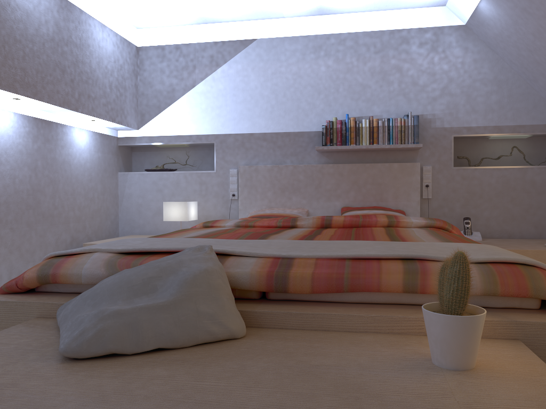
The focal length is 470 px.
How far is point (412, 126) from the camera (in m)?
4.086
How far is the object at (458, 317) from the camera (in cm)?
112.5
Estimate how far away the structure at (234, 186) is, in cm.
456.5
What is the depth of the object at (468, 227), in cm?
400.3
